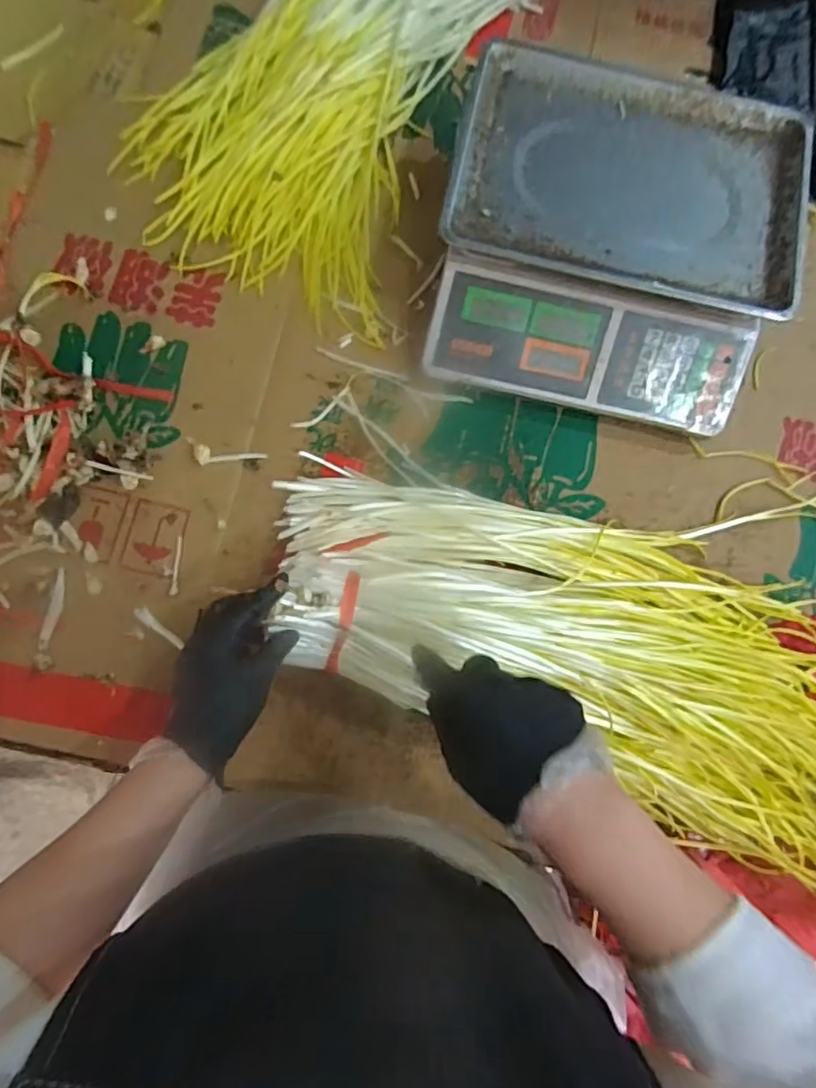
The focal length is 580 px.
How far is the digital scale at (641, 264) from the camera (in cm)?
61.1
